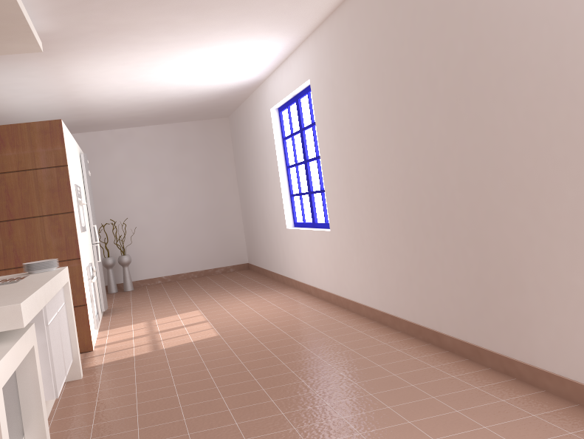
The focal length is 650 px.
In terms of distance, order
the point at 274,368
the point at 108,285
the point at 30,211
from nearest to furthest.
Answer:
1. the point at 274,368
2. the point at 30,211
3. the point at 108,285

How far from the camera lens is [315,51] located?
579 centimetres

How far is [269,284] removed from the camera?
8.38 metres

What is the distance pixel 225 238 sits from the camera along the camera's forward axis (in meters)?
10.6

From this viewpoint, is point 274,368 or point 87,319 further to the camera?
point 87,319

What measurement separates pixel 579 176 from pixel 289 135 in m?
4.94

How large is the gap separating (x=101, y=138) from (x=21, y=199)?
16.0ft

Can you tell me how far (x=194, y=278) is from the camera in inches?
406

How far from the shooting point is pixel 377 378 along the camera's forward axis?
12.2ft

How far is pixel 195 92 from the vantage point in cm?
797

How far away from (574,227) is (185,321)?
4408mm

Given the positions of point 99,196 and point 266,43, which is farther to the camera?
point 99,196

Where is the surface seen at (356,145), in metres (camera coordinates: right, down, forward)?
(0.51, -0.58, 5.14)

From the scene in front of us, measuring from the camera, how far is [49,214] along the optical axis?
5.52 m

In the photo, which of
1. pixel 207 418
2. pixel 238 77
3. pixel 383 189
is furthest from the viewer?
pixel 238 77

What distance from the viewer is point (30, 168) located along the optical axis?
18.0 ft

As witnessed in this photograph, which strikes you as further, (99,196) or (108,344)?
(99,196)

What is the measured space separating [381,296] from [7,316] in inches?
121

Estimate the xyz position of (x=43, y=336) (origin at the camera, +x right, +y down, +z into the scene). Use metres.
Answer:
(-1.37, 0.64, 3.61)

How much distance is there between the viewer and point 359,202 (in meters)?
5.27

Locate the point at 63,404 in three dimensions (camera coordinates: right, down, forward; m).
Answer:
(-1.41, 1.14, 4.05)

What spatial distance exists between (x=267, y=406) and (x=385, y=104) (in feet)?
7.17

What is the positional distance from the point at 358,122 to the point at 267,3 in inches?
44.0
